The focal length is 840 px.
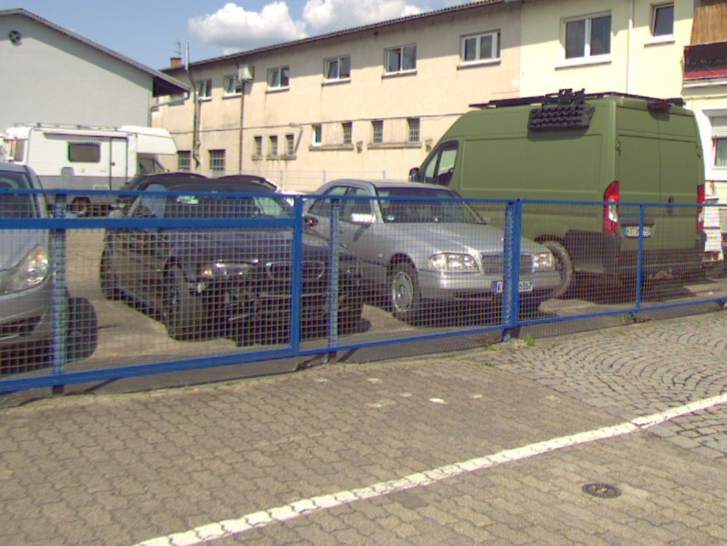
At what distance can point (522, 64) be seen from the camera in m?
25.9

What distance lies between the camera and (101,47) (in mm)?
33476

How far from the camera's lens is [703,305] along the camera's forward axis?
10255 mm

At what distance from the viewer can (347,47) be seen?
33.4 meters

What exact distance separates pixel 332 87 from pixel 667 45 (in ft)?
52.3

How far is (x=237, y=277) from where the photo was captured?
6.75 m

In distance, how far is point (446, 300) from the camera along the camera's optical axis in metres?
8.30

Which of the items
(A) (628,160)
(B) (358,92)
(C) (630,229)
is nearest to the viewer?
(C) (630,229)

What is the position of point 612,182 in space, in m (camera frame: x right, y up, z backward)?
(3.00, 1.03, -9.88)

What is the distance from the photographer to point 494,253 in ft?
27.9

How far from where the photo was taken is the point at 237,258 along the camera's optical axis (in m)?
5.91

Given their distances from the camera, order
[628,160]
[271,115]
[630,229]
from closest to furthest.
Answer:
[630,229], [628,160], [271,115]

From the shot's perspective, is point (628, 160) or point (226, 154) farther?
point (226, 154)

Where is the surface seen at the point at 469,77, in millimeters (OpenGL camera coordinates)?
(3599, 6323, -27841)

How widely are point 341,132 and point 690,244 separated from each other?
24305mm

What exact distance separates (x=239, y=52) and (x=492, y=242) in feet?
109

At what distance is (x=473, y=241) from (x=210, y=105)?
1458 inches

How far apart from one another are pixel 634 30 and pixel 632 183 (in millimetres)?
14120

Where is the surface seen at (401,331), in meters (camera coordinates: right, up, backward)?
(0.37, -0.51, -7.92)

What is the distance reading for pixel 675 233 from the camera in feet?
34.9

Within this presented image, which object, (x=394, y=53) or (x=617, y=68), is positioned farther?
(x=394, y=53)

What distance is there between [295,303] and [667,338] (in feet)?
11.6
